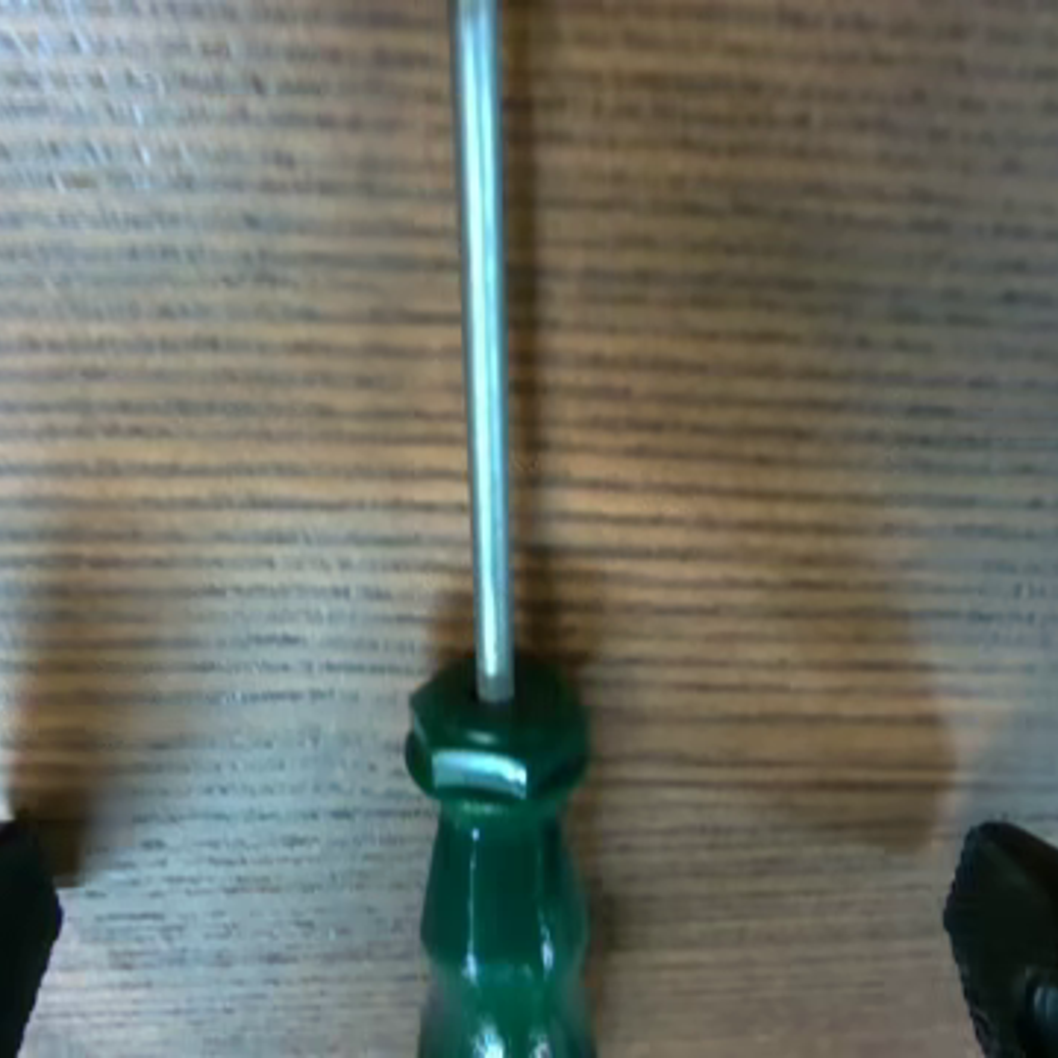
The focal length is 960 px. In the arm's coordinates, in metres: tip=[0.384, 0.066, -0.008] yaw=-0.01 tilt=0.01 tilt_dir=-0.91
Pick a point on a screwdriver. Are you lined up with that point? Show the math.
Screwdriver: pixel (498, 718)
Going straight down, the gripper lands at: (500, 869)
Error right in the picture ≈ 0.000 m
Error up in the picture ≈ 0.024 m
Picture right, in the arm's axes = (cos(yaw), sin(yaw)) = (cos(-0.01), sin(-0.01)) = (1.000, -0.010)
Picture up, in the arm's axes = (-sin(yaw), cos(yaw)) = (0.010, 1.000)
Move = error right × picture right + error up × picture up = 0.000 × (1.000, -0.010) + 0.024 × (0.010, 1.000) = (0.000, 0.024) m
Target = tip + move = (0.384, 0.066) + (0.000, 0.024) = (0.384, 0.090) m
Length of the move = √(0.000² + 0.024²) = 0.024 m
Lined up (within 0.02 m)? 0.024 ≥ 0.02, so no
